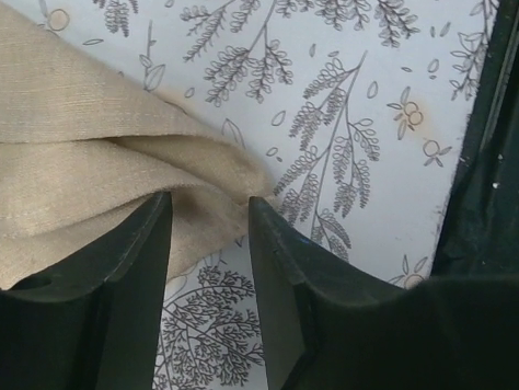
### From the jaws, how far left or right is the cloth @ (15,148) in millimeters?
75 left

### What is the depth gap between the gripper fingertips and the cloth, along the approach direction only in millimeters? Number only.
25

